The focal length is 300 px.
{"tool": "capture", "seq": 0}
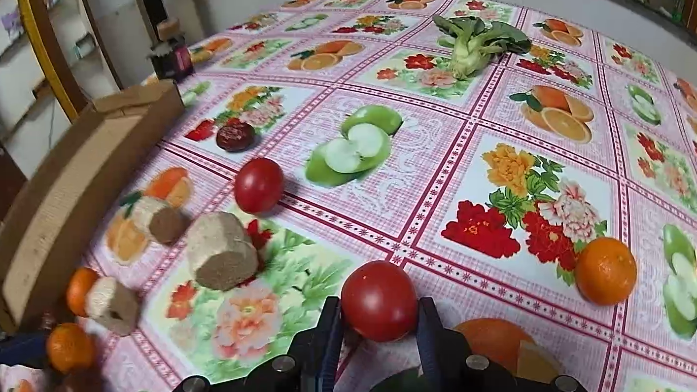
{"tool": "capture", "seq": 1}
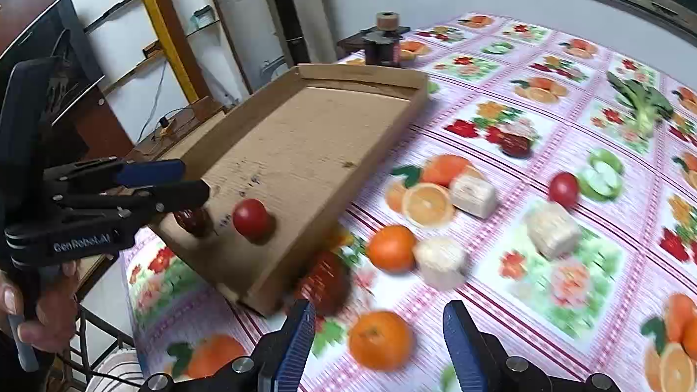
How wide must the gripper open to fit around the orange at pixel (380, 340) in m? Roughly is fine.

About 0.04 meters

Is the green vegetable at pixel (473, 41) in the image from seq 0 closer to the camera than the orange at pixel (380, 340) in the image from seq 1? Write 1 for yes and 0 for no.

0

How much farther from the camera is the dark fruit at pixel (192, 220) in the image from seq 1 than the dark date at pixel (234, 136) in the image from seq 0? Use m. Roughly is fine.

0.04 meters

